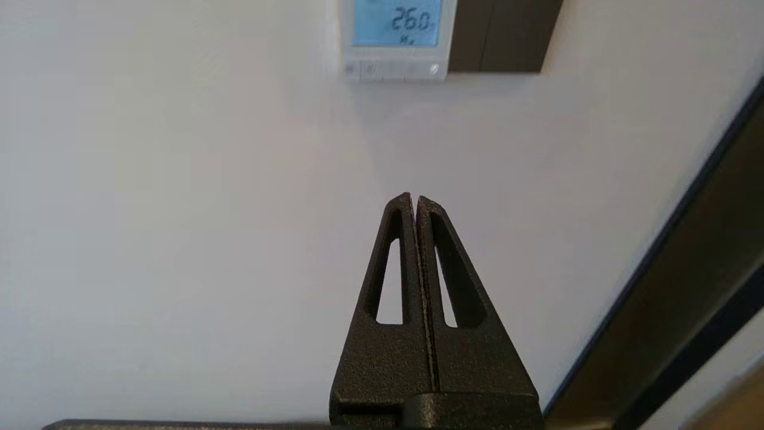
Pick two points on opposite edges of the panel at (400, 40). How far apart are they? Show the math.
True span ~ 8.1 cm
Edges: (339, 40), (451, 40)
Span in the image = 451 - 339 = 112 px
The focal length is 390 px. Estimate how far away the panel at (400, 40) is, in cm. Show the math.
Distance from the camera = focal length * true span / span in the image = 390 * 8.1 / 112 = 28.2 cm
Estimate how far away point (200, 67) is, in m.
0.279
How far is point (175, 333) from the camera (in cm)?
44.8
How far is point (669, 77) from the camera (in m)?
0.348
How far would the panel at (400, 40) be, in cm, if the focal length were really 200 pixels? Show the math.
Distance from the camera = focal length * true span / span in the image = 200 * 8.1 / 112 = 14.5 cm
